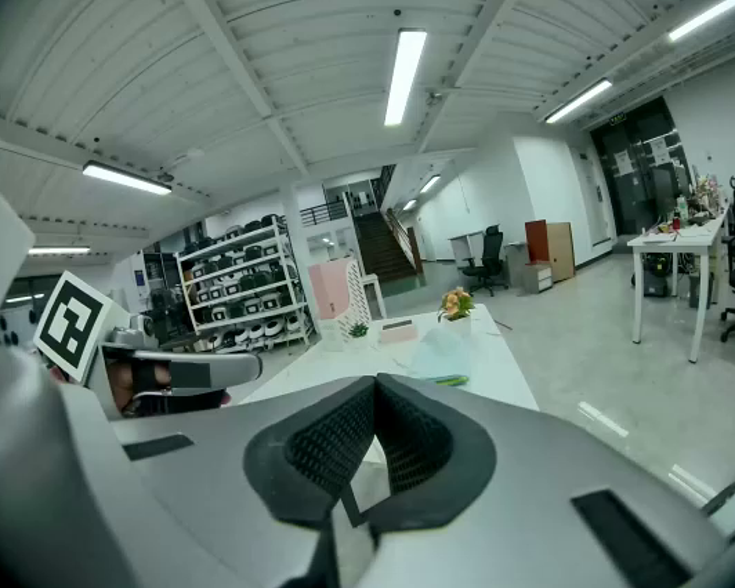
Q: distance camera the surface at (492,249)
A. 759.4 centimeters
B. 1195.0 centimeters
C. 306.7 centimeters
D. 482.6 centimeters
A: C. 306.7 centimeters
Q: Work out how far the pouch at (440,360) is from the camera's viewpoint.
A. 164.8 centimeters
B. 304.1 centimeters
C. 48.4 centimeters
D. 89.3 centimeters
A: C. 48.4 centimeters
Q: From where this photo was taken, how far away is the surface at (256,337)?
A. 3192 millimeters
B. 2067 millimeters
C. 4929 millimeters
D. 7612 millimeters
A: A. 3192 millimeters
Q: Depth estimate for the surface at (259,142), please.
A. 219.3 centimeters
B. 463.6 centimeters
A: A. 219.3 centimeters
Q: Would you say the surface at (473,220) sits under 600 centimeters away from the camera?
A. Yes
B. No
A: A. Yes
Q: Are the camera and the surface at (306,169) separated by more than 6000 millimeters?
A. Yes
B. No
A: B. No
